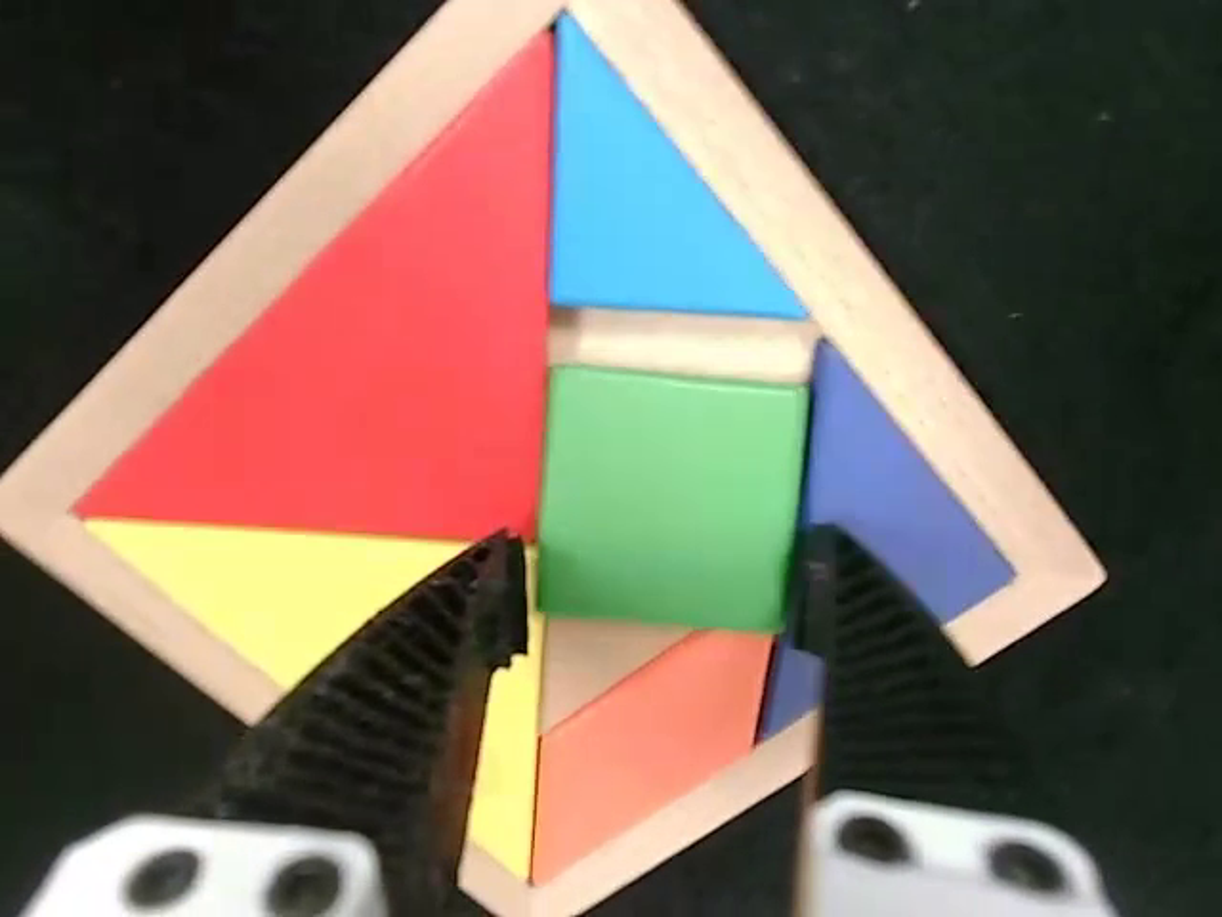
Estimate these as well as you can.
If the red triangle and the green square were accidentally swapped, on which side of the green square would the red triangle then be, right or left?
(a) left
(b) right
b
To put a marker next to the red triangle on the side nearest the green square, should it go on the right or left of the red triangle in the photo?
(a) left
(b) right
b
Suppose the arm on whichever side of the frame is closer handles the square wooden tray at pixel x=170, y=409. Is that the left-side arm?
(a) yes
(b) no
a
